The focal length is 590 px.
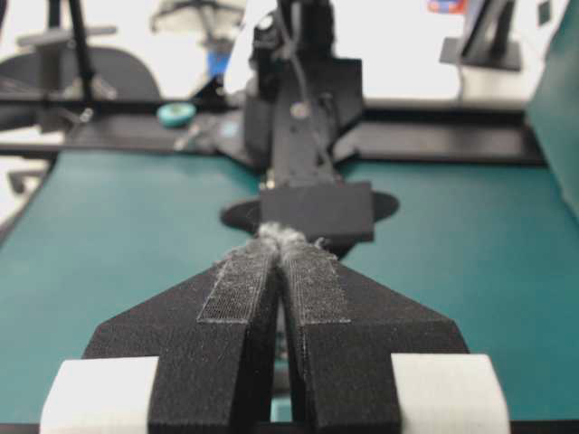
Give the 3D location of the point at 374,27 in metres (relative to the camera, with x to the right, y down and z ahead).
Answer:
(0.108, -0.242, 0.718)

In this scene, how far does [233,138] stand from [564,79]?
0.26 meters

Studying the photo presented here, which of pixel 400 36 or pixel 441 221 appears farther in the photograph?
pixel 400 36

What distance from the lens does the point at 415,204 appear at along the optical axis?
0.45 meters

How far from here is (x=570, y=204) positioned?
432 mm

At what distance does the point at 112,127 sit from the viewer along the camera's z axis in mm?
523

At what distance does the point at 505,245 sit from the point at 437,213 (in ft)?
0.18

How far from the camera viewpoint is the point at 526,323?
0.35 metres

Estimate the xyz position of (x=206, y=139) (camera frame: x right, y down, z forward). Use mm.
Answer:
(-67, -72, 494)

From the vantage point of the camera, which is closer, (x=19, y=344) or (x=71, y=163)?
(x=19, y=344)

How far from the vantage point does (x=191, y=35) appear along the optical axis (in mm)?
1009

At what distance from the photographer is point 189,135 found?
496 mm

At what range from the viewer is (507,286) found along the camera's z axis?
1.234 ft

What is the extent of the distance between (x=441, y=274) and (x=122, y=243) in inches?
8.57

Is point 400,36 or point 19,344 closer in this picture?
point 19,344

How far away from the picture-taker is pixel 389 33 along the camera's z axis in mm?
709

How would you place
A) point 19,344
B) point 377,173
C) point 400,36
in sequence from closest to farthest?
point 19,344 → point 377,173 → point 400,36

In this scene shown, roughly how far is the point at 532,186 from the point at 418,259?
0.14 m

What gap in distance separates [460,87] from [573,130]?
0.19 meters

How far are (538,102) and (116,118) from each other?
0.37 meters

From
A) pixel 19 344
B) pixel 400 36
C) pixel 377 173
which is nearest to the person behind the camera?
pixel 19 344

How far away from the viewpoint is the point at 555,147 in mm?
454

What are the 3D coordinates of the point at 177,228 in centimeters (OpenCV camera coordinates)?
(-7.8, 0.2, 42.4)
